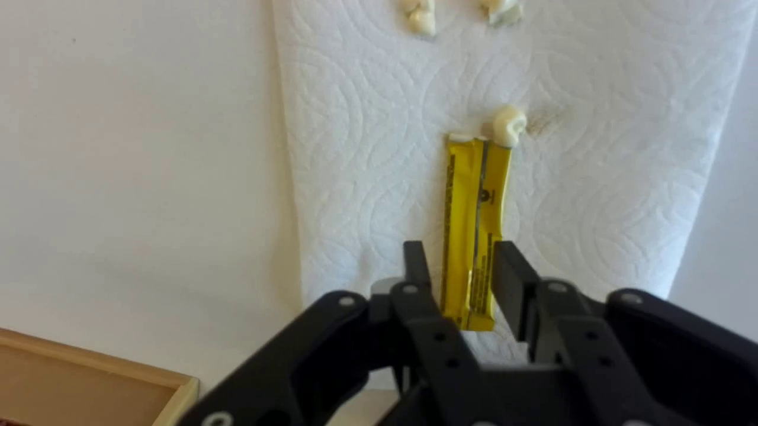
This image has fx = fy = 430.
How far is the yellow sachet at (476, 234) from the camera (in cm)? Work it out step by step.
Real span ≈ 2.6 cm
Opposite edges: (444, 231), (501, 237)
Span in the image = √((501 - 444)² + (237 - 231)²) = 57 px
Depth = focal length · real span / span in the image = 430 · 2.6 / 57 = 19.6 cm
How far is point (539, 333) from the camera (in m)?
0.124
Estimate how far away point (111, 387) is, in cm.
24.3
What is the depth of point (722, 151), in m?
0.181
